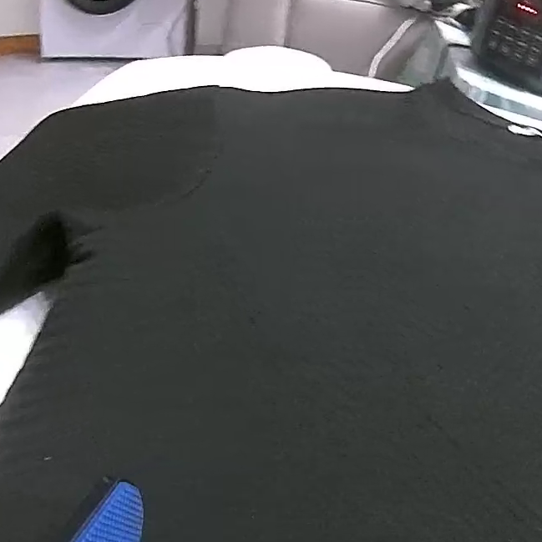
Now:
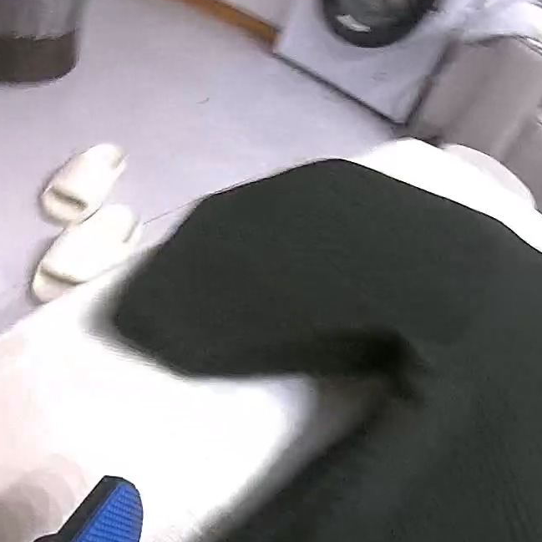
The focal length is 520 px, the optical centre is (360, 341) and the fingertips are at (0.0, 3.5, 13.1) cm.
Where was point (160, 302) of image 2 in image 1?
out of view
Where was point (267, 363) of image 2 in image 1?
[3, 295]
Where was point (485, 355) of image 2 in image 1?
[212, 199]
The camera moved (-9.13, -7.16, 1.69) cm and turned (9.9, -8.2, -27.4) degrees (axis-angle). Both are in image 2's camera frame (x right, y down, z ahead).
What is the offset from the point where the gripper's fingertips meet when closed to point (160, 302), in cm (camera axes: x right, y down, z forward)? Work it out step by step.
Same point in image 1: out of view, so can't triangulate
Estimated depth ≈ 22.8 cm
Right of the camera ≈ -9.3 cm
Down from the camera ≈ -1.8 cm
Offset = (right, down, depth) - fingertips = (-9.3, -1.8, 22.8) - (0.0, 3.5, 13.1) = (-9.3, -5.3, 9.7) cm
Would closing now pinch that exact spot? no
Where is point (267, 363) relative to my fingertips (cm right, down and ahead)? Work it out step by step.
Same point in image 1: (3, 295)
Lens distortion: too large to triangulate
Estimated depth ≈ 23.7 cm
Right of the camera = (x - centre x) * depth / focal length = (267 - 360) * 23.7 / 520 = -4.2 cm
Down from the camera = (y - centre y) * depth / focal length = (363 - 341) * 23.7 / 520 = 1.0 cm
Offset = (right, down, depth) - fingertips = (-4.2, 1.0, 23.7) - (0.0, 3.5, 13.1) = (-4.2, -2.5, 10.6) cm
Would closing now pinch that exact spot? no
